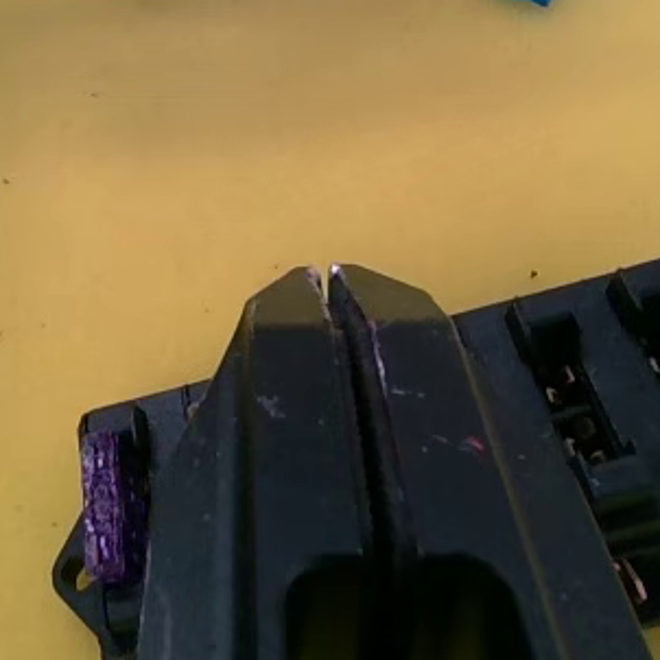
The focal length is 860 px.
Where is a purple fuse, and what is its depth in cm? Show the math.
Position in the image: (112, 486)
Endpoints: (113, 433), (117, 584)
Apparent size = √((117 − 113)² + (584 − 433)²) = 151 px
Real size ≈ 2.0 cm
Distance = focal length × real size ÷ apparent size = 860 × 2.0 ÷ 151 = 11.4 cm
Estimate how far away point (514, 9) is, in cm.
19.9
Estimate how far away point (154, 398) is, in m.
0.130
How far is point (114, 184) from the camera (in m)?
0.186
